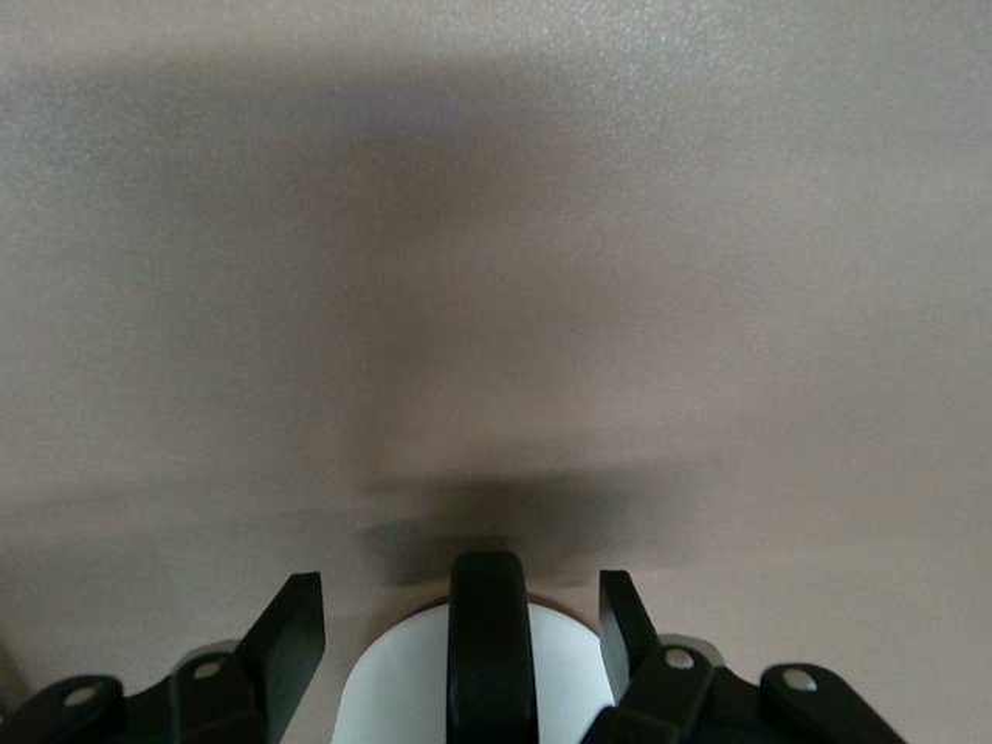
To line the gripper up with the white mug, it should move 18 millimeters to the left and 19 millimeters down.
The gap between the jaw tips and the dark handle is about 46 millimeters.
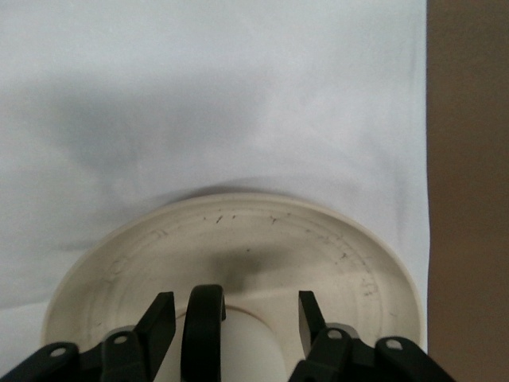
To line the gripper up with the mug seen at (x=239, y=350), it should move 1 millimeter to the right and 35 millimeters down.
